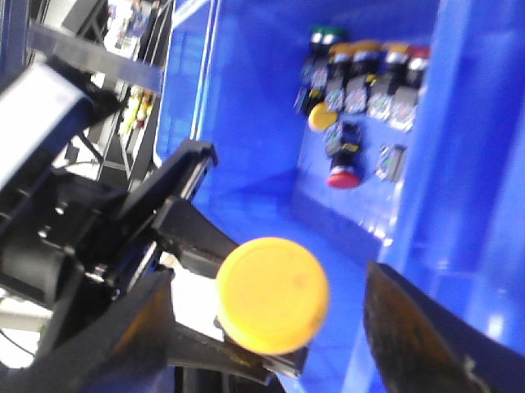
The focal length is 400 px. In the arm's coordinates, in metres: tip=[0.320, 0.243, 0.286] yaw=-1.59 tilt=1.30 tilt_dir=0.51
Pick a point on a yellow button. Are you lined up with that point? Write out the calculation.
Yellow button: pixel (272, 282)
Where the gripper would land, going straight down: (296, 301)
Offset right in the image ≈ -0.005 m
Offset up in the image ≈ 0.006 m
Image right, in the arm's axes = (cos(yaw), sin(yaw)) = (cos(-1.59), sin(-1.59)) = (-0.019, -1.000)
Image up, in the arm's axes = (-sin(yaw), cos(yaw)) = (1.000, -0.019)
Move = offset right · image right + offset up · image up = -0.005 · (-0.019, -1.000) + 0.006 · (1.000, -0.019) = (0.006, 0.005) m
Target = tip + move = (0.320, 0.243) + (0.006, 0.005) = (0.326, 0.248) m
Distance to move = √(0.006² + 0.005²) = 0.008 m
Lined up (within 0.02 m)? 0.008 < 0.02, so yes
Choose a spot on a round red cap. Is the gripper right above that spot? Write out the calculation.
Round red cap: pixel (343, 180)
Where the gripper would land, going straight down: (296, 301)
Offset right in the image ≈ -0.178 m (measured in the arm's xy plane; from this camera angle, the point appears right of the landing spot)
Offset up in the image ≈ 0.227 m
Image right, in the arm's axes = (cos(yaw), sin(yaw)) = (cos(-1.59), sin(-1.59)) = (-0.019, -1.000)
Image up, in the arm's axes = (-sin(yaw), cos(yaw)) = (1.000, -0.019)
Move = offset right · image right + offset up · image up = -0.178 · (-0.019, -1.000) + 0.227 · (1.000, -0.019) = (0.230, 0.174) m
Target = tip + move = (0.320, 0.243) + (0.230, 0.174) = (0.550, 0.417) m
Distance to move = √(0.230² + 0.174²) = 0.288 m
Lined up (within 0.02 m)? 0.288 ≥ 0.02, so no
